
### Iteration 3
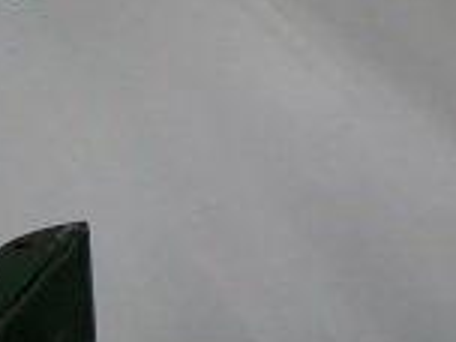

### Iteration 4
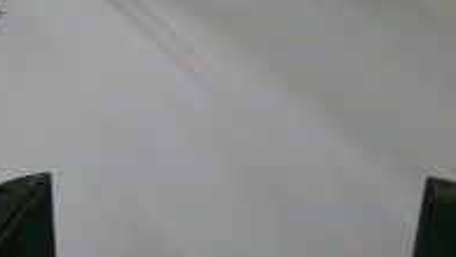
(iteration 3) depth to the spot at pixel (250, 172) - 183 millimeters
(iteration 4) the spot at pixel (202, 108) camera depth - 186 millimeters
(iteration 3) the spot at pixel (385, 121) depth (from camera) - 189 millimeters
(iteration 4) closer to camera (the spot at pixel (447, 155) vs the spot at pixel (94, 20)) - the spot at pixel (447, 155)
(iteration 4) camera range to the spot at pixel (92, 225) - 157 millimeters
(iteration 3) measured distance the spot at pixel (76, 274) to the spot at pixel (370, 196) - 102 millimeters
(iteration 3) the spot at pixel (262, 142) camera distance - 189 millimeters
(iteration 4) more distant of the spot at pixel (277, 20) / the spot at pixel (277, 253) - the spot at pixel (277, 20)
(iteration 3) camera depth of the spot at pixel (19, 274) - 82 millimeters
